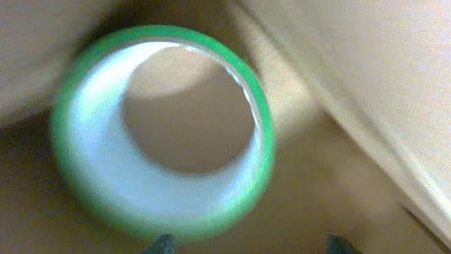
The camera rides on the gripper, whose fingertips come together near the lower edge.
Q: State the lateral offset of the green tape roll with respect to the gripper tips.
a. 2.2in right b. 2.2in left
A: b
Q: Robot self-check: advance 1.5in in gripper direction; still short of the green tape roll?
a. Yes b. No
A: a
